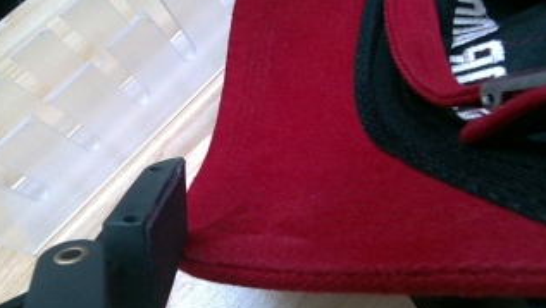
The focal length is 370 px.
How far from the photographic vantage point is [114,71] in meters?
0.192

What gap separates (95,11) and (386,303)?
233 millimetres

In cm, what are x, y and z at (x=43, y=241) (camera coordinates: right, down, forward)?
(-13.8, 5.3, 21.1)

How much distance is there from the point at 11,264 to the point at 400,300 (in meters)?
0.221

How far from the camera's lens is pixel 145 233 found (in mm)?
70

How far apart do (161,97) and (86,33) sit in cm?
6.9

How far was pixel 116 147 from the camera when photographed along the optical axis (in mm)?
215

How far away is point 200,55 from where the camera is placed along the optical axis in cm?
22.8

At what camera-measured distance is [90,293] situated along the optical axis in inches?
2.18

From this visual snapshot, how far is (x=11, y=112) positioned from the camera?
0.728ft

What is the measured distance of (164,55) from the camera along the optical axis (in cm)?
20.9

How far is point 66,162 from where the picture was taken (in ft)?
0.645

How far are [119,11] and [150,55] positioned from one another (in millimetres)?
66

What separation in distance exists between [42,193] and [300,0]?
0.171 meters

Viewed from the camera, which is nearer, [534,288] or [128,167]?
[534,288]

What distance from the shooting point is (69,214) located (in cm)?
21.5

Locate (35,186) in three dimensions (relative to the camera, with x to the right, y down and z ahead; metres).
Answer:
(-0.128, 0.018, 0.190)

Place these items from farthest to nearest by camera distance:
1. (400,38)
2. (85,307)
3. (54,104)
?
1. (54,104)
2. (400,38)
3. (85,307)

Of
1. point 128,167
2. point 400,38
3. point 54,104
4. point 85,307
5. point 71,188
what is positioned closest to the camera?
point 85,307

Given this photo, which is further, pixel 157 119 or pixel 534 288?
pixel 157 119

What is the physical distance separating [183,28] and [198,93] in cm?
4.5

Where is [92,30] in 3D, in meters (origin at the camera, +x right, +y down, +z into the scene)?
(-0.117, -0.080, 0.235)

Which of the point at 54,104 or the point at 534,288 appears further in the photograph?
the point at 54,104
